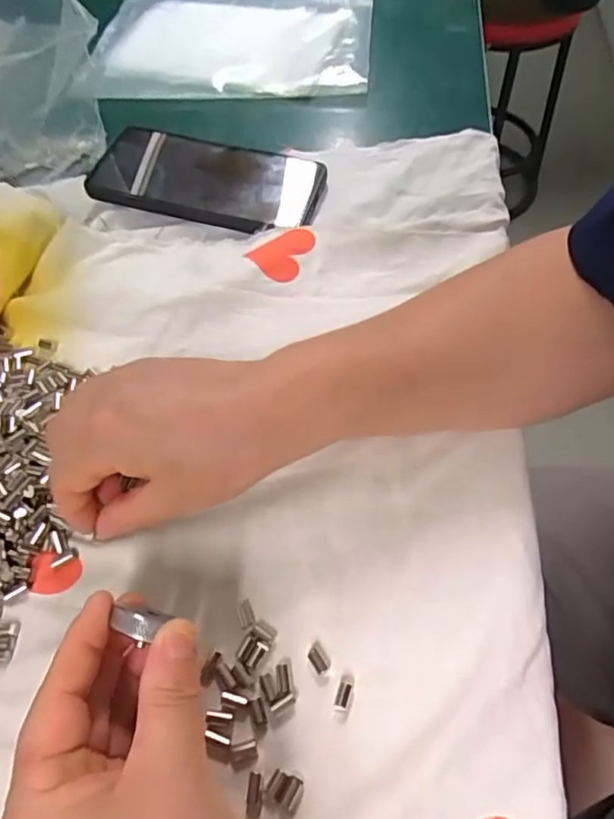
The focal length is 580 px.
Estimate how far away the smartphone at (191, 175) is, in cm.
41.7
